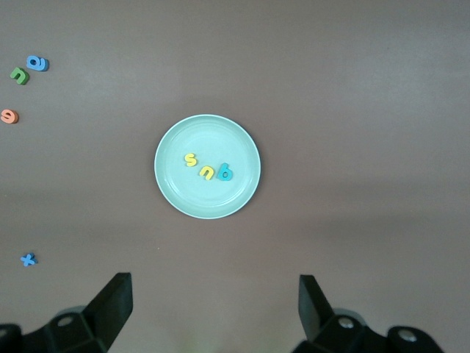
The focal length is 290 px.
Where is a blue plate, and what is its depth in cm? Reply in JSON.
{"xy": [217, 141], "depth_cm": 54.3}
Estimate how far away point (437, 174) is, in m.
0.557
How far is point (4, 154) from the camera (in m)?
0.559
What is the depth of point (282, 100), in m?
0.533
